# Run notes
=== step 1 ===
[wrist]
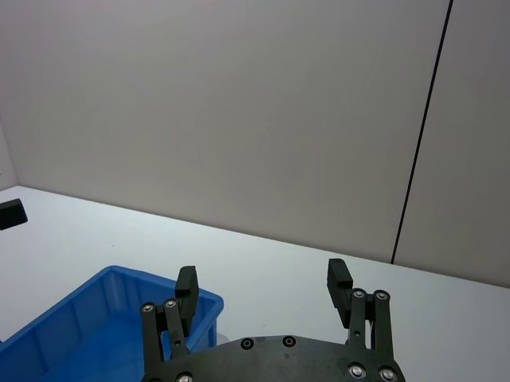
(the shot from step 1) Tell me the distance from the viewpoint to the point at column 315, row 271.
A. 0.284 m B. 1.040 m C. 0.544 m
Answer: C
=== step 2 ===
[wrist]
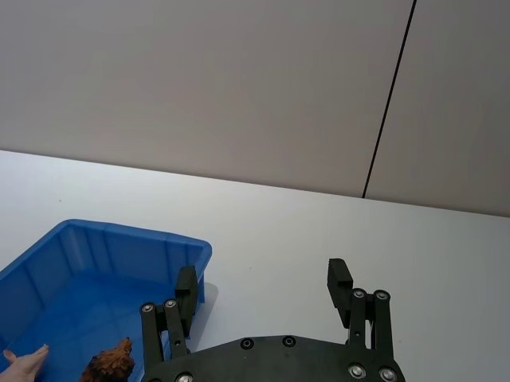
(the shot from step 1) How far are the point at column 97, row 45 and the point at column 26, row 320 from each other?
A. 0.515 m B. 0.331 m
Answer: A
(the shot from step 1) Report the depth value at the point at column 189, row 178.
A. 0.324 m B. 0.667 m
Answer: B
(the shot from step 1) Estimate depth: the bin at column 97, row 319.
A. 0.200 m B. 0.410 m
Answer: B
